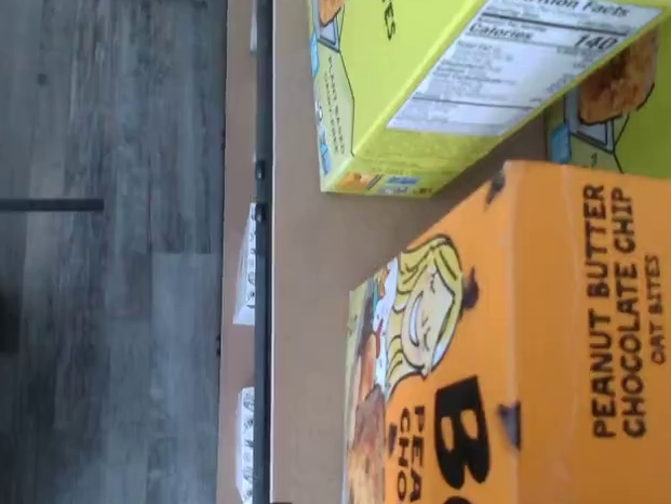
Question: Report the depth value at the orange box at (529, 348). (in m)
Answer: about 0.115 m

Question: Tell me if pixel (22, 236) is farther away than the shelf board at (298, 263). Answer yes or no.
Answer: yes

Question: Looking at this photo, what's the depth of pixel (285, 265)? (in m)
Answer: about 0.261 m

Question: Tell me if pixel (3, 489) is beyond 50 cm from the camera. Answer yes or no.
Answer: yes

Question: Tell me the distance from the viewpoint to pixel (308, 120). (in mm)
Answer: about 277 mm

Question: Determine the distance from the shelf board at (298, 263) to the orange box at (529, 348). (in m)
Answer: about 0.156 m

